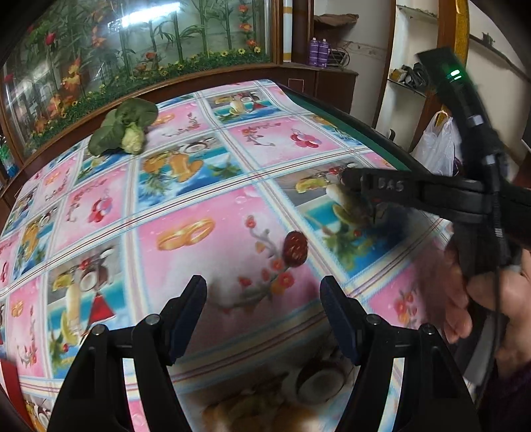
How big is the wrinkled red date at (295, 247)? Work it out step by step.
Physical size ≈ 2.6 cm
Opposite edges: (295, 231), (295, 267)
Apparent size = 267 − 231 = 36 px
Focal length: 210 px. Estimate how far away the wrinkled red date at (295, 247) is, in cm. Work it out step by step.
Depth = focal length × physical size / apparent size = 210 × 2.6 / 36 = 15.2 cm
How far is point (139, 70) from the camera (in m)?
0.72
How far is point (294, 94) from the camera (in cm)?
41.4
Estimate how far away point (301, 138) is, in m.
0.27
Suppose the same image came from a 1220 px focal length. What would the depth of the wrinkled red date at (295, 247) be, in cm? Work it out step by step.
Depth = focal length × physical size / apparent size = 1220 × 2.6 / 36 = 88.1 cm
